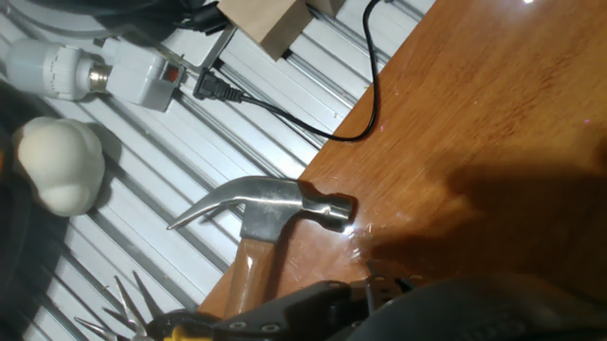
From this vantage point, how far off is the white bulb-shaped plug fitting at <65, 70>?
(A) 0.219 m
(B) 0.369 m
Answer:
B
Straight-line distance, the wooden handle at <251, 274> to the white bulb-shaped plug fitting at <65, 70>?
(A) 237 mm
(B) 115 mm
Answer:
A
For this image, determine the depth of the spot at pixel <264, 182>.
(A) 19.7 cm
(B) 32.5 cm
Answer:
B
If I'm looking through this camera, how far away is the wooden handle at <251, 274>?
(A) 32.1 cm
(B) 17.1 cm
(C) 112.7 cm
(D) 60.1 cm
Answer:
A
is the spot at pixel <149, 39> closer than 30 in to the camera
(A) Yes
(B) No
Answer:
A
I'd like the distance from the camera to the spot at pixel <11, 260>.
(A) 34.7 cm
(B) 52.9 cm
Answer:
A
